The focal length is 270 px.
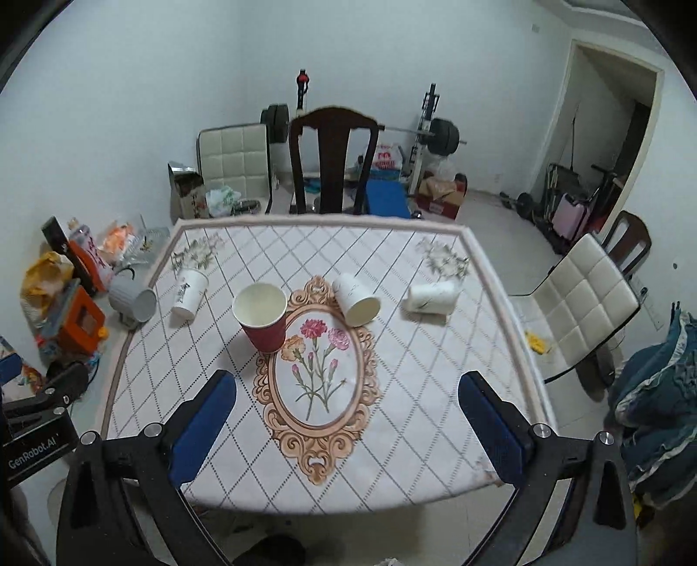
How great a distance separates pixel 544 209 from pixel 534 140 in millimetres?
797

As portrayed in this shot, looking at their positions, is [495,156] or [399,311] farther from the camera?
[495,156]

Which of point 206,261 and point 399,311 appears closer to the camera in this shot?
point 399,311

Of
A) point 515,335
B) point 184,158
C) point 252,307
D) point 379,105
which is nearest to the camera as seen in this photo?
point 252,307

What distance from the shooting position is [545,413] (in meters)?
0.406

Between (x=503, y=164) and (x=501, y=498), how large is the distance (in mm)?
2909

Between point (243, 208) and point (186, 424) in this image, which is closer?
point (186, 424)

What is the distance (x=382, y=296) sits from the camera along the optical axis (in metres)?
0.579

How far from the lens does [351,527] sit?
2.495 ft

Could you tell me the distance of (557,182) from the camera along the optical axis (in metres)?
2.049

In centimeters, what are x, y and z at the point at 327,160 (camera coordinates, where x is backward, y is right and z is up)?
(-118.3, -9.2, 65.5)

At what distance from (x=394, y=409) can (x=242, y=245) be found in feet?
1.724

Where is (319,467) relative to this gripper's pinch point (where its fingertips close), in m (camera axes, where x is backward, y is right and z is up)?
(-0.218, -0.041, -0.224)

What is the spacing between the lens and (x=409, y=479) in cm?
34.0

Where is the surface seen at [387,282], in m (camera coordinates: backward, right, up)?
(-0.604, 0.094, 0.031)

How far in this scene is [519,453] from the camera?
6.3 centimetres

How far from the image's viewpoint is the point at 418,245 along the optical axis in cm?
70.4

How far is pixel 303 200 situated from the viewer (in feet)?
4.317

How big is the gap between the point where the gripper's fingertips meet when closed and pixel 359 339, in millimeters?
377

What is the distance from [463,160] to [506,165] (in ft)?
1.800

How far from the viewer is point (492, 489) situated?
851 millimetres

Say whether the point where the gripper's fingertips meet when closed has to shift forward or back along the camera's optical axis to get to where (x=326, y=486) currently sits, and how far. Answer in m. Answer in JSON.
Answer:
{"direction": "forward", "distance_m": 0.199}

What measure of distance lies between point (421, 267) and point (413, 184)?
1843 millimetres

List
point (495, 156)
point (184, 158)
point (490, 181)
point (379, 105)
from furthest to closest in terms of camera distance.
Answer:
point (490, 181)
point (495, 156)
point (379, 105)
point (184, 158)

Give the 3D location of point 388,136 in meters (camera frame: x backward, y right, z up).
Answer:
(-2.083, 0.376, 1.435)

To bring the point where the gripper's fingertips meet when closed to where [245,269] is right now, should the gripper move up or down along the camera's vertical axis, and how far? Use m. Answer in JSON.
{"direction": "up", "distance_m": 0.098}

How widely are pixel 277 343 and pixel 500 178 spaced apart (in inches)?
117.90
